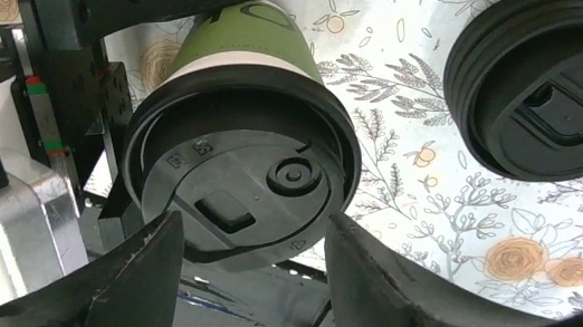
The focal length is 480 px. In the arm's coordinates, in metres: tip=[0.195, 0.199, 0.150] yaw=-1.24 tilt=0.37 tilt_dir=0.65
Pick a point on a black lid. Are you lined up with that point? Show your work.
Black lid: pixel (557, 67)
Going straight down, the gripper lands at: (259, 184)
Offset right in the image ≈ 0.118 m
Offset up in the image ≈ 0.023 m
Image right, in the arm's axes = (cos(yaw), sin(yaw)) = (cos(-1.24), sin(-1.24)) = (0.325, -0.946)
Image up, in the arm's axes = (-sin(yaw), cos(yaw)) = (0.946, 0.325)
Move = offset right × image right + offset up × image up = 0.118 × (0.325, -0.946) + 0.023 × (0.946, 0.325) = (0.060, -0.104) m
New position = tip + move = (0.195, 0.199) + (0.060, -0.104) = (0.255, 0.095) m
Length of the move = √(0.060² + (-0.104)²) = 0.120 m
Lined up (within 0.02 m)? 0.120 ≥ 0.02, so no
